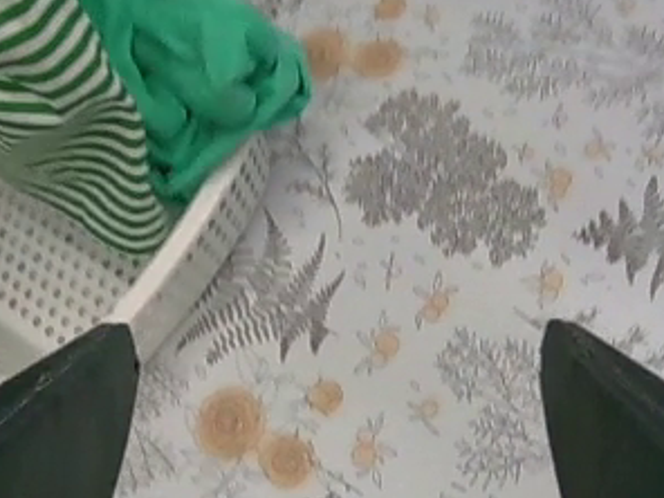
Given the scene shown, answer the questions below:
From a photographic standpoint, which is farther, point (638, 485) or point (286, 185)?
point (286, 185)

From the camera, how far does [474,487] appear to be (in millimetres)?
441

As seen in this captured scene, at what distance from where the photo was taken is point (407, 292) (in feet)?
1.603

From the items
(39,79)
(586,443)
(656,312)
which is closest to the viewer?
(586,443)

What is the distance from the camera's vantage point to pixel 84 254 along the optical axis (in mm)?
558

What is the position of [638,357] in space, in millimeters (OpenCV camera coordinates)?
(153, 54, 439)

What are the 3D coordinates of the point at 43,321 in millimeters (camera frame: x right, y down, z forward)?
(-179, 45, 550)

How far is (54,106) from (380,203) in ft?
0.659

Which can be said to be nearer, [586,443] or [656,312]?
[586,443]

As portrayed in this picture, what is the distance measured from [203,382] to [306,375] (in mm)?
62

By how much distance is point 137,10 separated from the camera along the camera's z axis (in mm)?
400

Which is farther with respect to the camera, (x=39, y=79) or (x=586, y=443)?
(x=39, y=79)

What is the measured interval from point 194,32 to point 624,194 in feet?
0.793

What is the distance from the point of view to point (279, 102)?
1.403 feet

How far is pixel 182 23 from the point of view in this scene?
0.403 m

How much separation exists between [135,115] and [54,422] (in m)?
0.299

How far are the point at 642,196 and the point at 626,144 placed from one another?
0.032 m

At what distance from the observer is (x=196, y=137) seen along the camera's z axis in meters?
0.430

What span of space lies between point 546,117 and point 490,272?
0.098 meters

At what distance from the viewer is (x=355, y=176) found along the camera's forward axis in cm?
52.5

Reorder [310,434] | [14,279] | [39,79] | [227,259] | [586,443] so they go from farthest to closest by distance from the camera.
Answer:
[14,279] > [227,259] > [310,434] > [39,79] > [586,443]

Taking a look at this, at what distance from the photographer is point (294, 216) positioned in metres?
0.527

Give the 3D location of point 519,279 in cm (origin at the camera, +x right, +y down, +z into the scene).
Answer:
(10.0, 1.6, 47.2)
